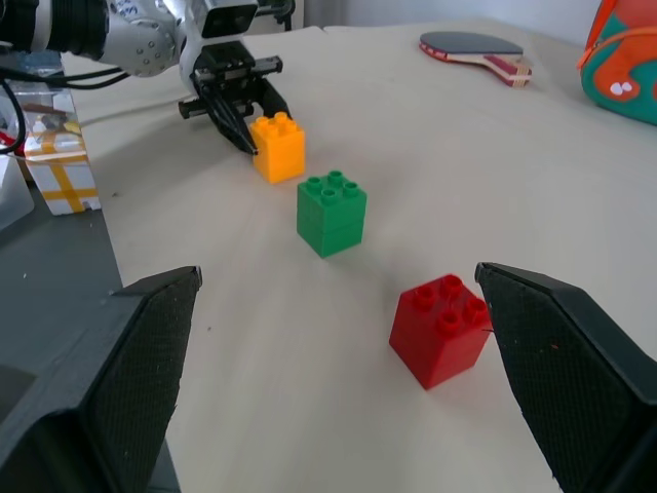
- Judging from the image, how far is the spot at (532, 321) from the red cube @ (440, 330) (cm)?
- 9.0 centimeters
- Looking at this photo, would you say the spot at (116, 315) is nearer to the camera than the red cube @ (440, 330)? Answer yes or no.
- yes
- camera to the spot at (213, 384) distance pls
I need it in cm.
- 18.5 centimeters
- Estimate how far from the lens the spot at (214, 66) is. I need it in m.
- 0.333 meters
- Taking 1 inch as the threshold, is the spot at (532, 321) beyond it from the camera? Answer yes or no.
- yes
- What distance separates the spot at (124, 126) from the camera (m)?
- 0.384 meters
